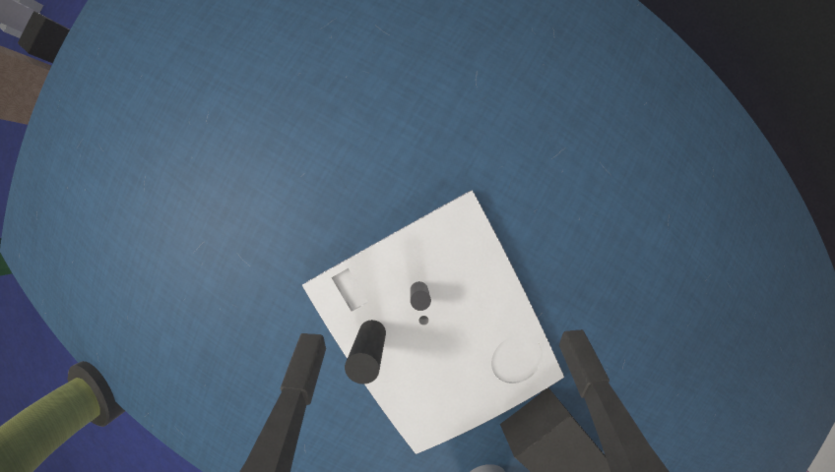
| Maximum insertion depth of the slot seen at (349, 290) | 6 millimetres |
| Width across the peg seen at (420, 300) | 14 millimetres |
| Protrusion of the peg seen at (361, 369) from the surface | 68 millimetres |
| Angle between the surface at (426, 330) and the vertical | 90° |
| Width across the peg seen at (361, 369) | 22 millimetres |
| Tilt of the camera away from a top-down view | 4° |
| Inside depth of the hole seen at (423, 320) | 16 millimetres |
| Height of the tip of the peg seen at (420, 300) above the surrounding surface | 33 millimetres |
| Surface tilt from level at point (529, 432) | 90° |
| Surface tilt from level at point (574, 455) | 0° |
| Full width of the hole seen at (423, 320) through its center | 8 millimetres |
